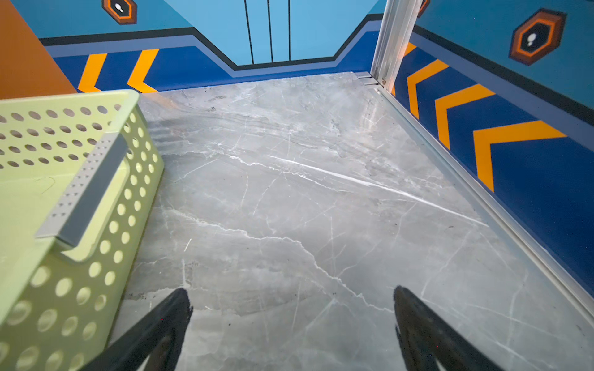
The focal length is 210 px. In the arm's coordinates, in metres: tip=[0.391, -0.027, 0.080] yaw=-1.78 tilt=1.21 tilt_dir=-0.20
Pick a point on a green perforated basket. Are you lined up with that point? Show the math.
Green perforated basket: pixel (50, 283)
Where the gripper would land if lowered vertically: (293, 331)
Error right in the image: about -0.123 m
Error up in the image: about 0.007 m
Image right, in the arm's axes = (cos(yaw), sin(yaw)) = (cos(-1.78), sin(-1.78)) = (-0.208, -0.978)
Image up, in the arm's axes = (-sin(yaw), cos(yaw)) = (0.978, -0.208)
Move = error right * image right + error up * image up = -0.123 * (-0.208, -0.978) + 0.007 * (0.978, -0.208) = (0.032, 0.119) m
Target = tip + move = (0.391, -0.027) + (0.032, 0.119) = (0.423, 0.092) m
Distance to move = sqrt(0.032^2 + 0.119^2) = 0.123 m
Lined up (within 0.02 m)? 0.123 >= 0.02, so no
